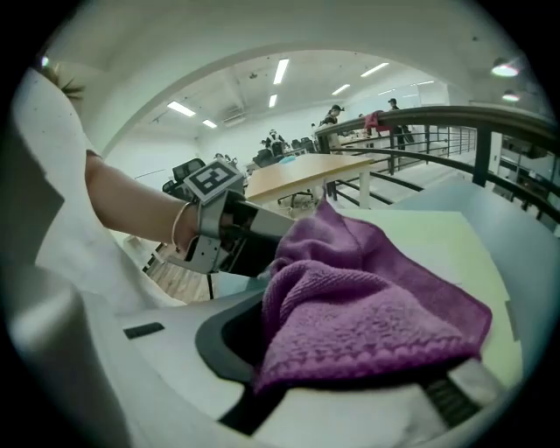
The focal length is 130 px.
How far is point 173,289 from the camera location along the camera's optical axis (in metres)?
1.409

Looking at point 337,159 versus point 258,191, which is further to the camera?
point 337,159

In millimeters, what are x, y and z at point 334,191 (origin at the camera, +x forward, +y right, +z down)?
(1617, 710, -390)

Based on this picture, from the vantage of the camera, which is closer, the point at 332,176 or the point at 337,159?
the point at 332,176

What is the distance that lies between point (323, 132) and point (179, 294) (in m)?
2.588

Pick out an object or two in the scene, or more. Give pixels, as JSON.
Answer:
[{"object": "cloth", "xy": [368, 320]}]

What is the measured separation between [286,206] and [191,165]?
1.564 metres

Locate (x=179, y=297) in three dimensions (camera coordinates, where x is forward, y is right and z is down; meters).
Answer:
(1.255, -1.222, 0.939)

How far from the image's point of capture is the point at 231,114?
15.652 ft

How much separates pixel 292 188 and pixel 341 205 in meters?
1.110

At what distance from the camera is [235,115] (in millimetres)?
4813

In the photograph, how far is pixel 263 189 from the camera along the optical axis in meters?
0.728

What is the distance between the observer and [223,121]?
16.013 ft

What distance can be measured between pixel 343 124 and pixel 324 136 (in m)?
0.467

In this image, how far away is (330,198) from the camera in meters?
1.781

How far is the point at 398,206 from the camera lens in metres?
0.252

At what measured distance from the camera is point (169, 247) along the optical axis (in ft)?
8.580
